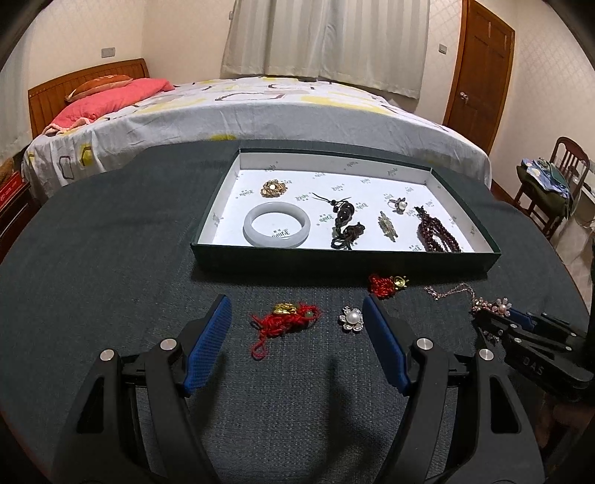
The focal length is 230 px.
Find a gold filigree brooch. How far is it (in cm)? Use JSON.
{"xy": [274, 188], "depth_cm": 28.4}
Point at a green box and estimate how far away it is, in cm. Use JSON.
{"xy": [334, 260], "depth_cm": 17.9}
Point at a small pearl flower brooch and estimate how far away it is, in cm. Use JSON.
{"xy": [350, 319], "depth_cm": 16.2}
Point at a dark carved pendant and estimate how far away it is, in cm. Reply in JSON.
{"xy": [349, 230], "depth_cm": 23.4}
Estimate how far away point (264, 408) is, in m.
0.115
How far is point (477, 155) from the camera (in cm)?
51.7
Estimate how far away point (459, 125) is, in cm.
166.2
